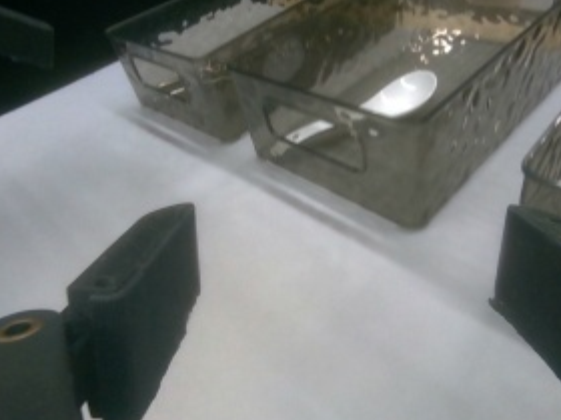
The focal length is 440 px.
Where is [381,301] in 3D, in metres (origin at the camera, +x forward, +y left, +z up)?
(0.225, -0.053, -0.047)

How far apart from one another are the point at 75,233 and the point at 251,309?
6.22 inches

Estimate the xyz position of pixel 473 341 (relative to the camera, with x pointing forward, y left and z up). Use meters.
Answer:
(0.199, -0.090, -0.061)

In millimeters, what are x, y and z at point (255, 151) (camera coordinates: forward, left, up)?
(348, 19, 47)

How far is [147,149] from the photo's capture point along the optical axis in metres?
0.38

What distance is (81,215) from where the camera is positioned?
334mm

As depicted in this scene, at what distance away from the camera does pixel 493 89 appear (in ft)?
0.80

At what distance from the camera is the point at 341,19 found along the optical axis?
1.170 feet

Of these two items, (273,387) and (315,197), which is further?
(315,197)

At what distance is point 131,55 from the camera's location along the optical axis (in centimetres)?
38.7

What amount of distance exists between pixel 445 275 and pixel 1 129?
1.524 feet

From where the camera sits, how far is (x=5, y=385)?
52mm

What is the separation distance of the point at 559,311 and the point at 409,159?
0.493 feet

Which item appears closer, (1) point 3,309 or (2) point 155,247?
(2) point 155,247

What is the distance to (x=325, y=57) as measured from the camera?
35.7cm

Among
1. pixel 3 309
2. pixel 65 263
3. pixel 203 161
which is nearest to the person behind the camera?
pixel 3 309

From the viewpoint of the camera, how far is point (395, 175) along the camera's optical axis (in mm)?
233

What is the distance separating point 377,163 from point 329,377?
0.11 meters

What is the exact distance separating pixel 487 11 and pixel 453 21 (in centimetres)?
3.4

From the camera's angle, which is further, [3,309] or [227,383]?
[3,309]

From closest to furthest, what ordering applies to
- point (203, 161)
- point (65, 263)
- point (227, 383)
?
point (227, 383)
point (65, 263)
point (203, 161)

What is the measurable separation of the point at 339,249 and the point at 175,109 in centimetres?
22.1

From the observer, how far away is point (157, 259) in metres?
0.07
